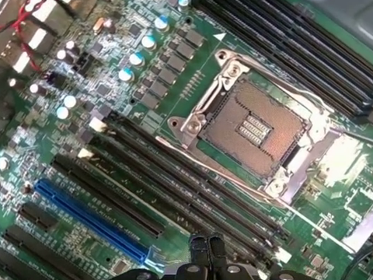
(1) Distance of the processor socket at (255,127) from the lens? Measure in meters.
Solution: 0.211
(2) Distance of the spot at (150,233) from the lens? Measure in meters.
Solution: 0.203
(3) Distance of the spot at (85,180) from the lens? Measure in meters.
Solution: 0.203
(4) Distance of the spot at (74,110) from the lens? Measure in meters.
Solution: 0.213
